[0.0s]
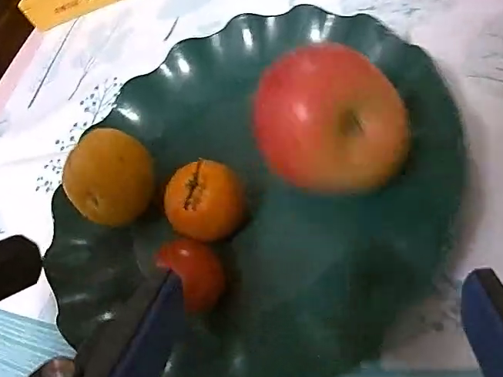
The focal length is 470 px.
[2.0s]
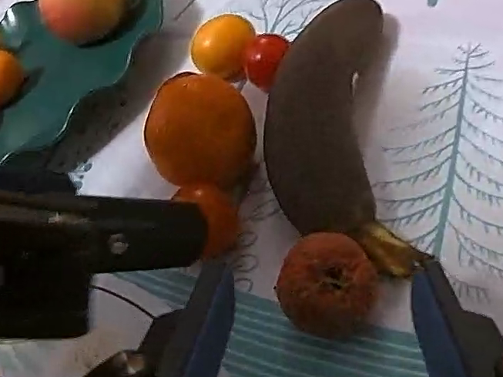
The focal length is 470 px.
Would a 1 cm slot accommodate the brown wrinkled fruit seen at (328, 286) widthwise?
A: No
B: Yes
A
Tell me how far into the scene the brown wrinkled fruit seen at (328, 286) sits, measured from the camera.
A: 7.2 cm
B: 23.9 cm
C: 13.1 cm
C
